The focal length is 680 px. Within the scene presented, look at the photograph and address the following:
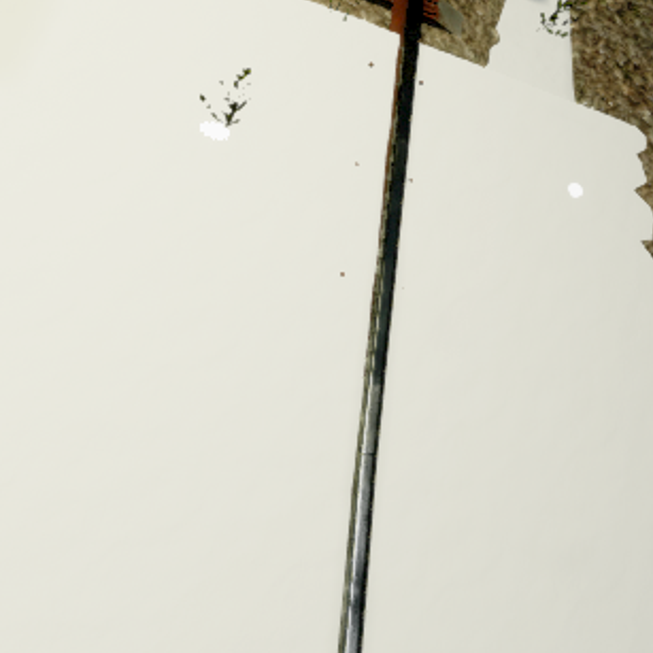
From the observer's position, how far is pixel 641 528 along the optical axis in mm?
3223

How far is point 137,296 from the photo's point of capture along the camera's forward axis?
2.83 meters

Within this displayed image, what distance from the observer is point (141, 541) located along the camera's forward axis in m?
2.58

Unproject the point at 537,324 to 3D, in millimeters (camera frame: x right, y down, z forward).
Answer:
(1077, -23, 3391)

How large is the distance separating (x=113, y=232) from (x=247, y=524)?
128 cm

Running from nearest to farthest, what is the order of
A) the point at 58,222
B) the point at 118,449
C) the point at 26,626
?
1. the point at 26,626
2. the point at 118,449
3. the point at 58,222

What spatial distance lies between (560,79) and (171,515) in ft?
11.5

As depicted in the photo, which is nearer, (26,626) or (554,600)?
(26,626)

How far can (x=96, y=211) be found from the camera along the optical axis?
9.44 ft

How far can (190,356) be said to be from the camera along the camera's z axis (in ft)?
9.24

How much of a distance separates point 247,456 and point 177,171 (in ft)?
4.17

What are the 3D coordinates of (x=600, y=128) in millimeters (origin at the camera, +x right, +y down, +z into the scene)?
(1723, -1245, 4001)

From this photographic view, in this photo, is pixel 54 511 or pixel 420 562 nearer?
pixel 54 511

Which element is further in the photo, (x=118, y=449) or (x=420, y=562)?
(x=420, y=562)

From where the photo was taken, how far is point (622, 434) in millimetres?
3353

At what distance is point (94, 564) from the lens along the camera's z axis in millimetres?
2526

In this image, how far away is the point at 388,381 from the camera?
3.05m

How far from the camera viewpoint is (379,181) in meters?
3.37

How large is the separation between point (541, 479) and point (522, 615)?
0.57 m

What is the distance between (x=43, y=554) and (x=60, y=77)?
193 cm

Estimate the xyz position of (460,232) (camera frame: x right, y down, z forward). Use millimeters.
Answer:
(699, -494, 3431)

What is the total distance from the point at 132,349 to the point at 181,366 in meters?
0.20

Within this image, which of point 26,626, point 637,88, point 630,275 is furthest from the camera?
point 637,88
